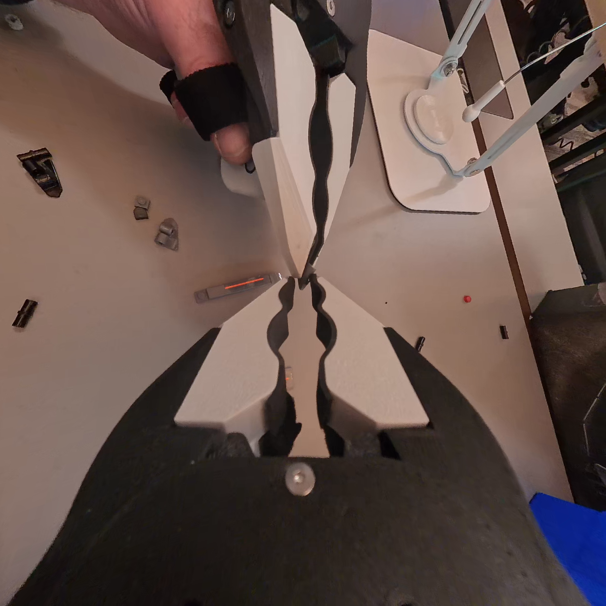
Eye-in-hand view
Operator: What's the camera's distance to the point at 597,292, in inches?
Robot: ~12 inches.
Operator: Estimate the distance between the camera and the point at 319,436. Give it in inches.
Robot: ~8 inches.
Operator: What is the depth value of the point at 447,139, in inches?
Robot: ~12 inches.
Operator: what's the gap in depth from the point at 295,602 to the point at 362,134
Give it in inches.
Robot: ~9 inches.
